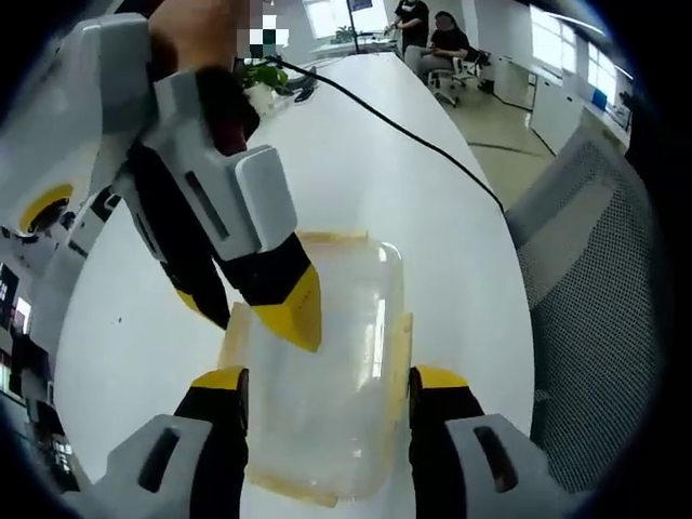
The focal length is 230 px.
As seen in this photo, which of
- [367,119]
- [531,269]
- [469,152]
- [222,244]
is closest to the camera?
[222,244]

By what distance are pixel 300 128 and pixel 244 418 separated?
0.52 m

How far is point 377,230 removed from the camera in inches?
9.86

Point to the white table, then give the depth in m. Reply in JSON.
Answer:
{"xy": [368, 173], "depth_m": 0.307}

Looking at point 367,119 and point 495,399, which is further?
point 367,119

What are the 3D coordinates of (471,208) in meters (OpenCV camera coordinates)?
(0.164, -0.066, 0.244)

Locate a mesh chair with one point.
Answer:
[600, 324]

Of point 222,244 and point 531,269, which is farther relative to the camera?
point 531,269

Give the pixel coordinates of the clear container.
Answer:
(324, 378)

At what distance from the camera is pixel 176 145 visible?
4.3 centimetres

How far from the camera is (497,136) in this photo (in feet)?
5.50

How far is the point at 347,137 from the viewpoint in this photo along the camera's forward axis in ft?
1.23

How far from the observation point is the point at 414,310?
0.643 feet

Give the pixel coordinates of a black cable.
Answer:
(400, 130)

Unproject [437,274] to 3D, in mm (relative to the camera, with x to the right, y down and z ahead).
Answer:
(96, 12, 210)

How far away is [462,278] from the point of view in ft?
0.66

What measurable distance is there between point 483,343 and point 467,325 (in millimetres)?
23

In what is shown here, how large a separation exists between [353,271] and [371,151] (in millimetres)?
226

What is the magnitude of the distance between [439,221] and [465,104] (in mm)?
3164

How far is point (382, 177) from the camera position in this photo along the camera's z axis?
0.30m

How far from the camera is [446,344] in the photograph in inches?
6.83
